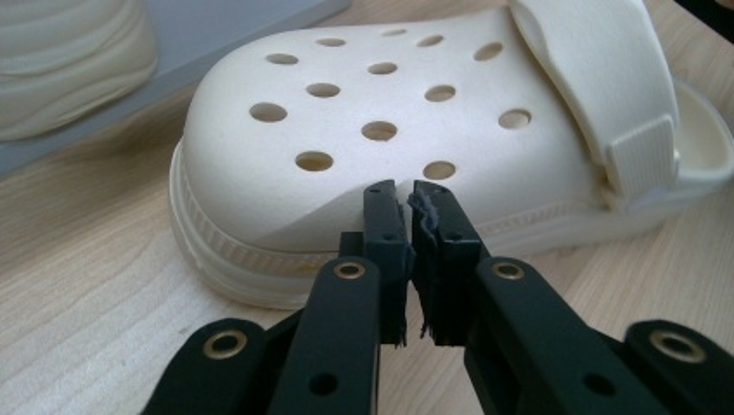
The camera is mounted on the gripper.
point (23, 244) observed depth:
13.1 centimeters
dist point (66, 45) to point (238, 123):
5.9 centimeters
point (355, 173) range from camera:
10.6 centimeters
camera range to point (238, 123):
11.1 centimeters
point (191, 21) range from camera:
18.3 centimeters
